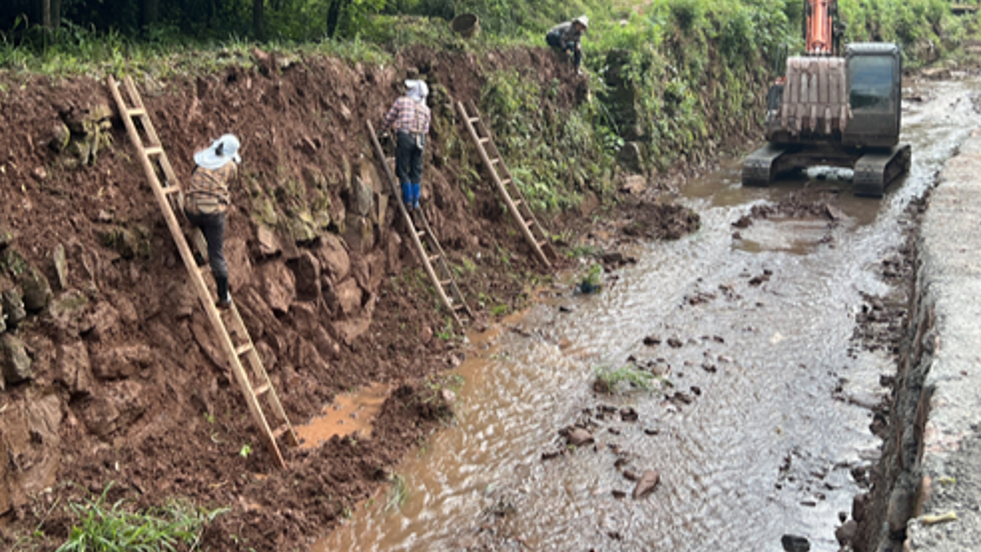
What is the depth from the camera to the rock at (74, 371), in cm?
680.5
